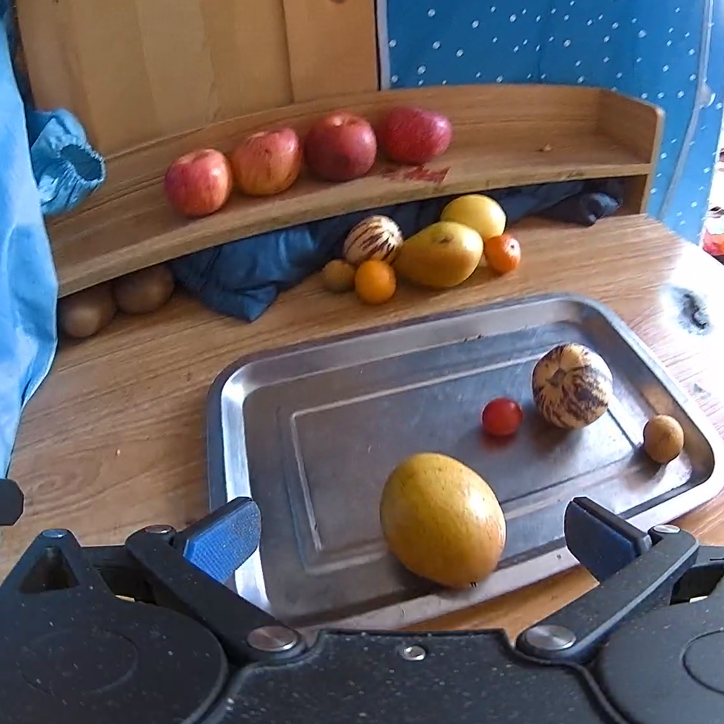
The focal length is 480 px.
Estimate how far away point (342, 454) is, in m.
0.280
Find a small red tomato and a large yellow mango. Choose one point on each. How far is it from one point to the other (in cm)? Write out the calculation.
Small red tomato: pixel (502, 418), depth ≈ 27.7 cm
Large yellow mango: pixel (441, 517), depth ≈ 19.7 cm
Gap in the image plane ≈ 5.5 cm
Depth gap = 27.7 - 19.7 = 8.0 cm
Total distance = sqrt(gap in the image plane^2 + depth gap^2) = sqrt(5.5^2 + 8.0^2) = 9.7 cm
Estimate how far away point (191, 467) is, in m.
0.272
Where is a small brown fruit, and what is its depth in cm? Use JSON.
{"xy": [664, 437], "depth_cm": 25.5}
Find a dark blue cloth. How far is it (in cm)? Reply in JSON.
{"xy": [255, 268], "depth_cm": 37.4}
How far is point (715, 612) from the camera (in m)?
0.055
